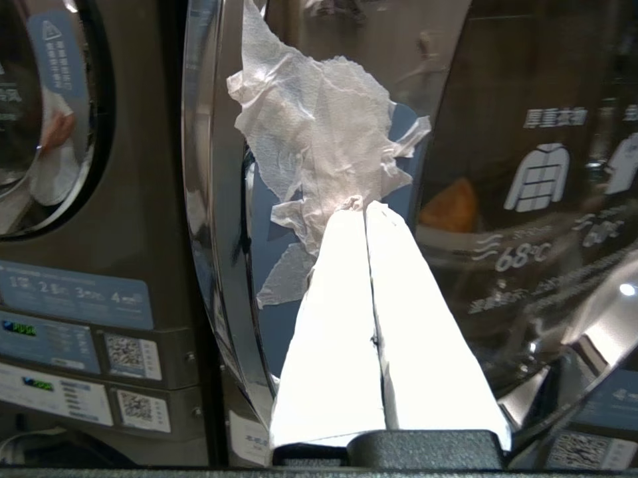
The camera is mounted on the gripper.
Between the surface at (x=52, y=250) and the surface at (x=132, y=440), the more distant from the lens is the surface at (x=132, y=440).
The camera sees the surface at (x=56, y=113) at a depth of 0.581 metres.
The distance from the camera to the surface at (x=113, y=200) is 0.620 metres.
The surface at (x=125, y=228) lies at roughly 0.637 metres from the camera.
